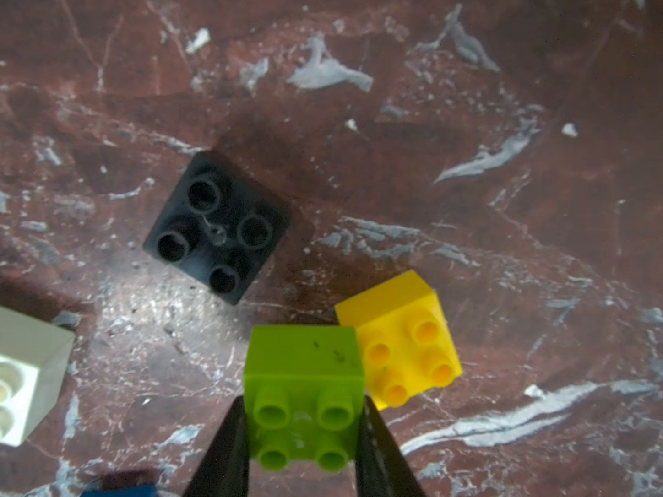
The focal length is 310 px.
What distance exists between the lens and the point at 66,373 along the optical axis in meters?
0.111

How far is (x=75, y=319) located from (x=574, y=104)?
7.44 inches

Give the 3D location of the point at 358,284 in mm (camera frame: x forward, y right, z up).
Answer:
(118, 9, -12)

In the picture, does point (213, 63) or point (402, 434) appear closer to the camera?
point (213, 63)

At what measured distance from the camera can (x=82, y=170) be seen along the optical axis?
9.1 centimetres

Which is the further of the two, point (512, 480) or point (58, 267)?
point (512, 480)

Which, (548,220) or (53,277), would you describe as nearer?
(53,277)

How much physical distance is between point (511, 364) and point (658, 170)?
3.34 inches

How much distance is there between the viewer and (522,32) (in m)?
0.101

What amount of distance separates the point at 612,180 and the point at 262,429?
0.143 meters

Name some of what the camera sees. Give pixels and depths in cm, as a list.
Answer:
- lime green brick (304, 383): 7.9 cm
- orange-yellow brick (405, 340): 10.4 cm
- black brick (218, 226): 8.5 cm

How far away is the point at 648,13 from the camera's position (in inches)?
4.14

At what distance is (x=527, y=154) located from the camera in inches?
4.45

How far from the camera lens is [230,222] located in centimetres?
8.5

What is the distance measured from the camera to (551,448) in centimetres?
15.8

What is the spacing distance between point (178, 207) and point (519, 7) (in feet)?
0.385

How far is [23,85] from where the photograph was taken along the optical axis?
0.082 meters

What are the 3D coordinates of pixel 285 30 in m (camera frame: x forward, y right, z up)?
(0.089, -0.014, 0.061)
